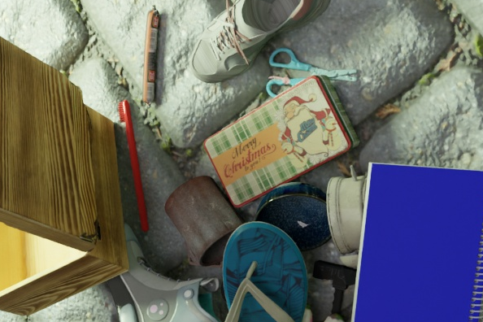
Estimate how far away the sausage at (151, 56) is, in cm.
115.6
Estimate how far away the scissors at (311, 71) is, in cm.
103.2
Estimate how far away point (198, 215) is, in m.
1.061
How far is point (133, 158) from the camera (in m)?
1.199
